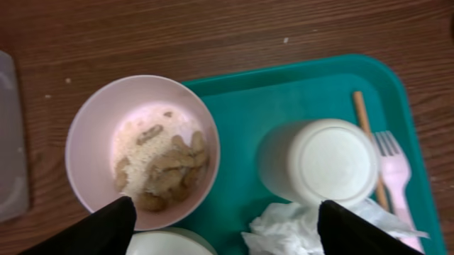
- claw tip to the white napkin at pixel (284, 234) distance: 11.6 cm
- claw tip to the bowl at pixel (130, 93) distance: 14.5 cm
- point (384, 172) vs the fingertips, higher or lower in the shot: higher
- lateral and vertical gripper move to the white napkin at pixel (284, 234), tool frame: 4.7 cm right and 8.8 cm down
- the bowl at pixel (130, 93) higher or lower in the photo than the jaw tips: higher
